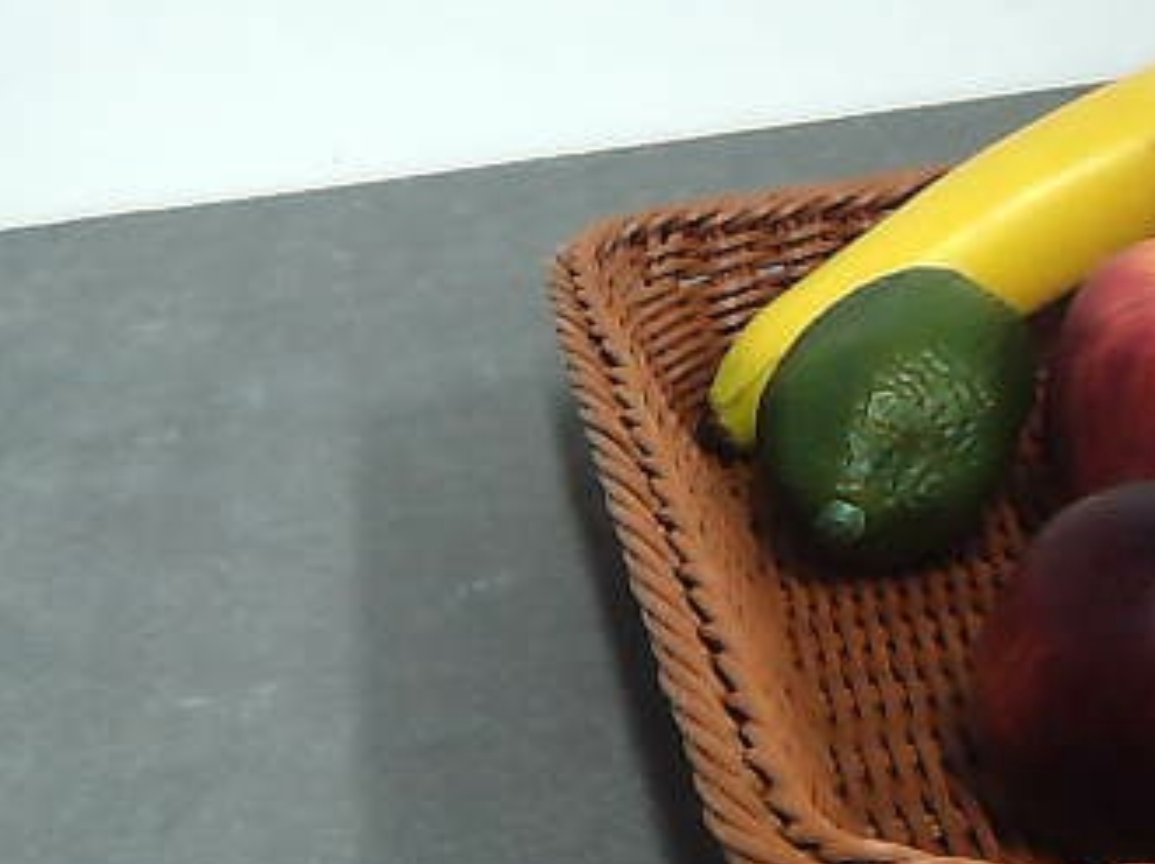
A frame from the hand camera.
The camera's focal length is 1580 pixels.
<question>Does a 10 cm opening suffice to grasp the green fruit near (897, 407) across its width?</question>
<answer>yes</answer>
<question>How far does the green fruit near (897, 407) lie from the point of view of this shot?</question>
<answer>roughly 33.5 cm</answer>
